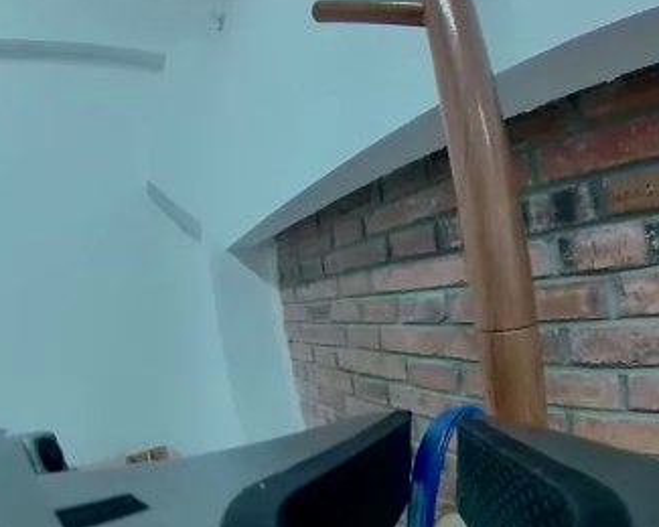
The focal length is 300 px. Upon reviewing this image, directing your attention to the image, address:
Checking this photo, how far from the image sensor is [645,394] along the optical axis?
0.191 meters

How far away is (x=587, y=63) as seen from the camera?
16.4 cm

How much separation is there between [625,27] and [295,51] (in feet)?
1.691

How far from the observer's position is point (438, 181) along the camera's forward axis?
1.397 feet

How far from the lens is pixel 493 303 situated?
122mm

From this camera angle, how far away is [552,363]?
0.949 feet

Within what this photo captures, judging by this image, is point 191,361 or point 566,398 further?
point 191,361

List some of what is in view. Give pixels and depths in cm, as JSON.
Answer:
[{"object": "rack pole", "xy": [465, 163], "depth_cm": 13.0}]

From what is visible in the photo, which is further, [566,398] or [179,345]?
[179,345]

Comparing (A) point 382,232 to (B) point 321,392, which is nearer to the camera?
(A) point 382,232

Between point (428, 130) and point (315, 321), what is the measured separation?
1.877 feet

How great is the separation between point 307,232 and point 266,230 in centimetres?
10.2

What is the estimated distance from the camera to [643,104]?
18.1 centimetres

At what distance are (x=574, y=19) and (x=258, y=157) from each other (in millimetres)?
595

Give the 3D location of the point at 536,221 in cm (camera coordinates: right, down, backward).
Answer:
(23.9, -5.3, -30.1)

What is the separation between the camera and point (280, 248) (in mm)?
936

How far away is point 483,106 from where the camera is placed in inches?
4.90

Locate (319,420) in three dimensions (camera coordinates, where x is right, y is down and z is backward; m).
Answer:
(-0.047, 0.443, -0.835)
